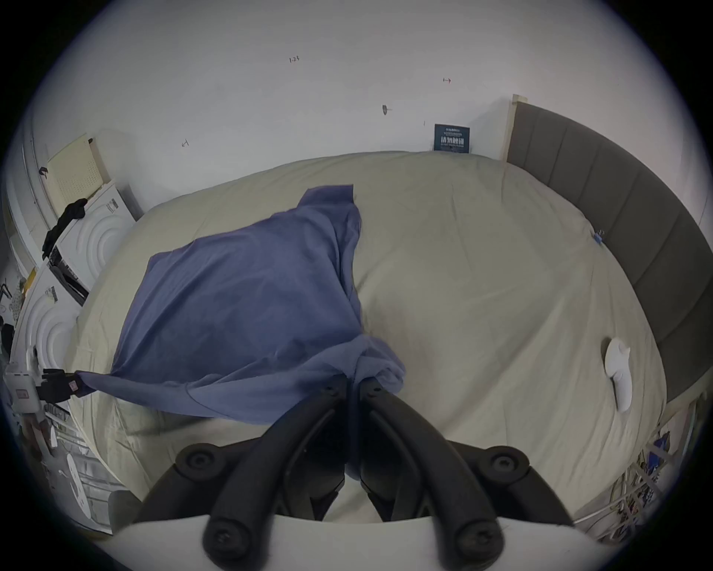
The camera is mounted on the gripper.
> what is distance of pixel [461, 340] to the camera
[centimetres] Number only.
24.8
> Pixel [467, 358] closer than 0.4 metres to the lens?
yes
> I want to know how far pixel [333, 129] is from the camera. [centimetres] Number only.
72.4
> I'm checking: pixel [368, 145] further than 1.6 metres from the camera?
no
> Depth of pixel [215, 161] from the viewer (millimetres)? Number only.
766
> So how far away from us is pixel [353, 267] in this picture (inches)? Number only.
13.5
